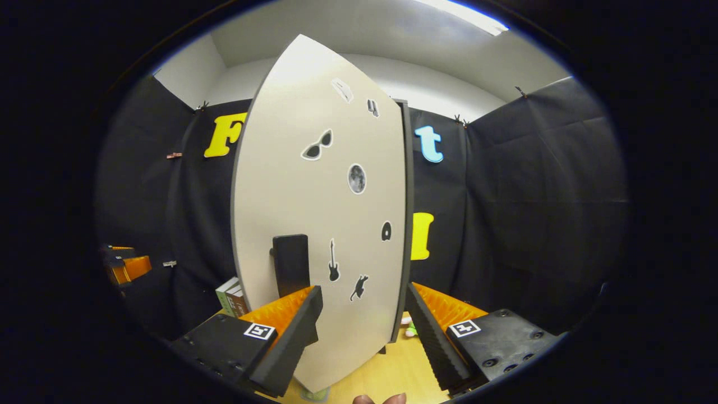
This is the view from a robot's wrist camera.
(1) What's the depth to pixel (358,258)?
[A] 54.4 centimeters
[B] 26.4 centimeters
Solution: B
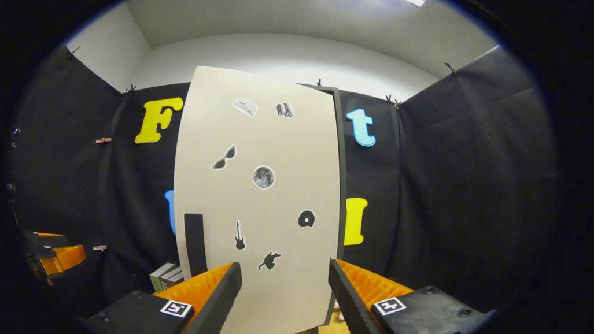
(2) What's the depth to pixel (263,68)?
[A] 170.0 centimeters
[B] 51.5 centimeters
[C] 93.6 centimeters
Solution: C
